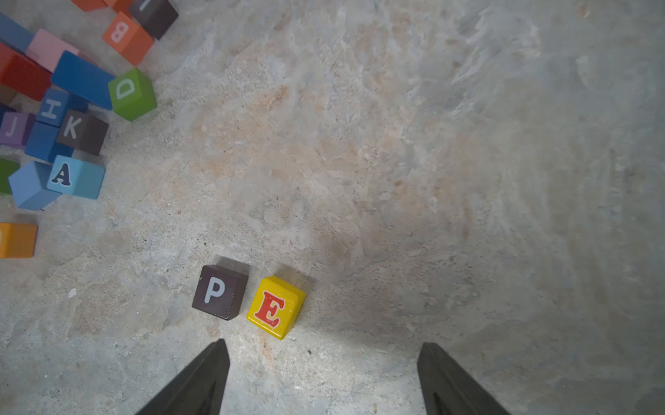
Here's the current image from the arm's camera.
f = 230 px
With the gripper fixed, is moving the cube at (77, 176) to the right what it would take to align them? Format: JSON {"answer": true}
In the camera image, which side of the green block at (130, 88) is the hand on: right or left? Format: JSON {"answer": "right"}
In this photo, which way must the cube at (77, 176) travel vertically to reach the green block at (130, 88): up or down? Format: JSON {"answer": "up"}
